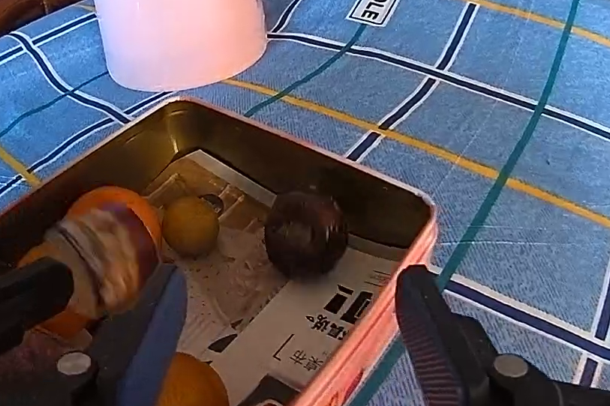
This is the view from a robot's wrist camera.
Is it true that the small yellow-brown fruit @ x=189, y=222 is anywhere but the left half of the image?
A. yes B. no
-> B
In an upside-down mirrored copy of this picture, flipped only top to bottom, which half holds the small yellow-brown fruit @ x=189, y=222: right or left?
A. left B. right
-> A
